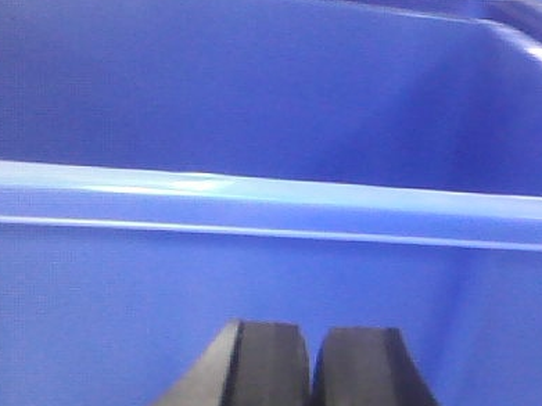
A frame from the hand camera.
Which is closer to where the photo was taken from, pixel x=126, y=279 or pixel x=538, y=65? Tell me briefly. Looks like pixel x=126, y=279.
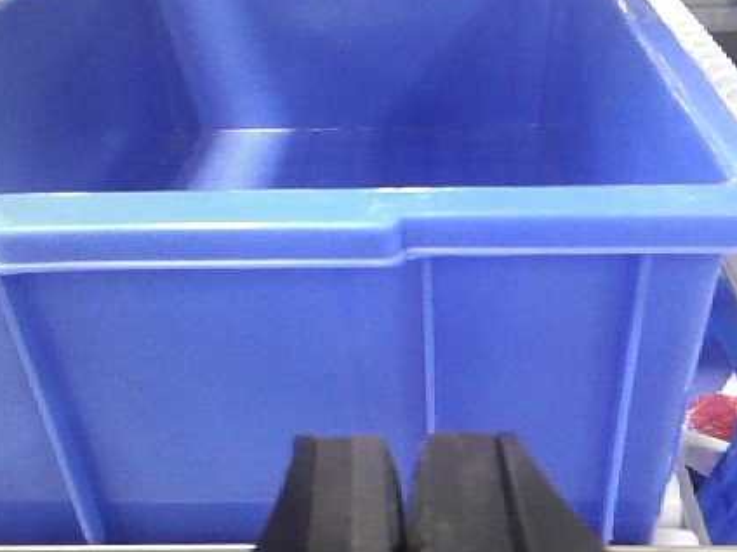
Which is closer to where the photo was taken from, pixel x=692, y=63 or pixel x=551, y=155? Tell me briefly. Looks like pixel x=692, y=63.
